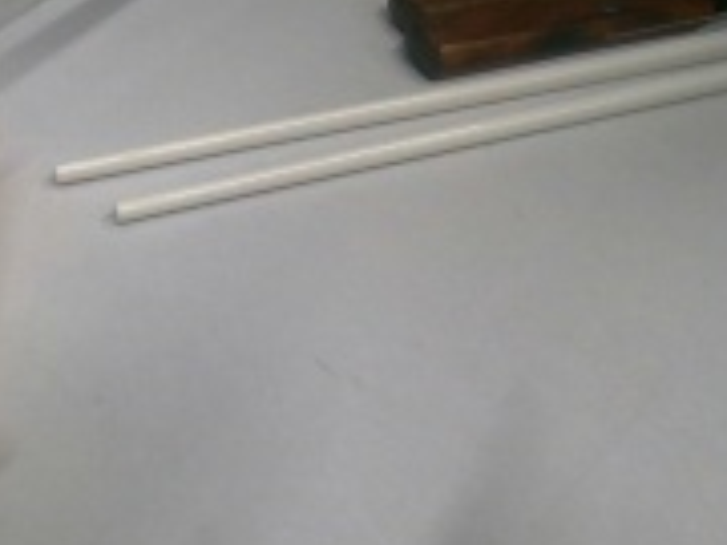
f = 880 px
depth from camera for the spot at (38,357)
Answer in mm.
154
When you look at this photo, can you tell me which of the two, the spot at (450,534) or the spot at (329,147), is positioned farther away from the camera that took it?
spot at (329,147)
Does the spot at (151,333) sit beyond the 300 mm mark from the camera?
No.
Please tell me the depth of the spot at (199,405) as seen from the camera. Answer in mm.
154
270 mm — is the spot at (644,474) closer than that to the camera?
Yes.
